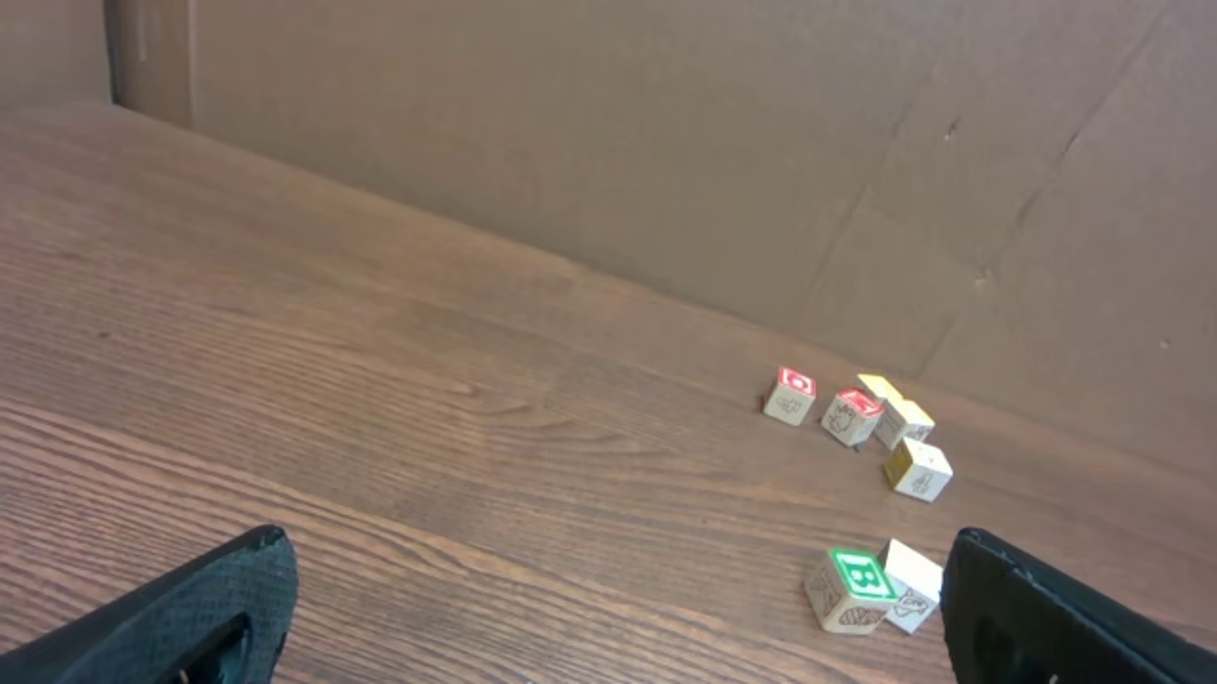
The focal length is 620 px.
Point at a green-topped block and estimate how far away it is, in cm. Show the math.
Location: (856, 584)
Opposite edges: (828, 549), (870, 633)
Apparent span = sqrt((870 - 828)^2 + (633 - 549)^2) = 94 px
Real span: about 4.8 cm
Depth = focal length * real span / apparent span = 620 * 4.8 / 94 = 31.7 cm
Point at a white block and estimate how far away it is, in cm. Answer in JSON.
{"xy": [911, 582], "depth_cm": 32.5}
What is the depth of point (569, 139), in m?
0.58
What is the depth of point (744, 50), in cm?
52.4
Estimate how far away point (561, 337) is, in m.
0.49
